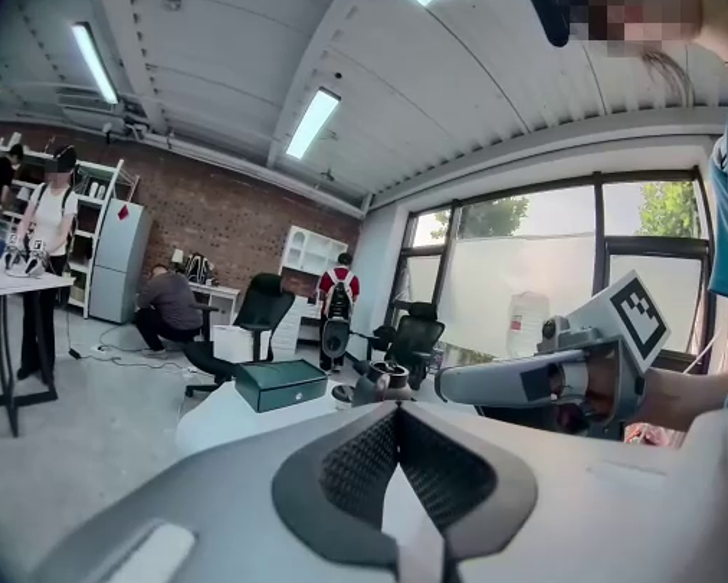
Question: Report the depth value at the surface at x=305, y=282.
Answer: 355.2 cm.

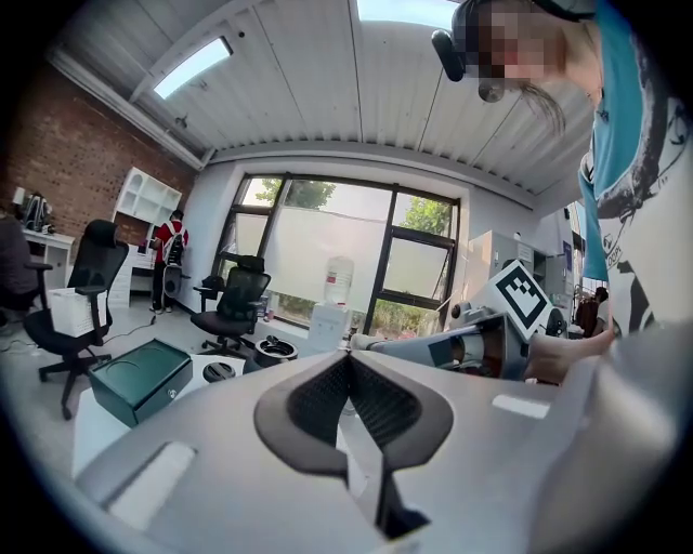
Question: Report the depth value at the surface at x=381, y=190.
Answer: 214.4 cm.

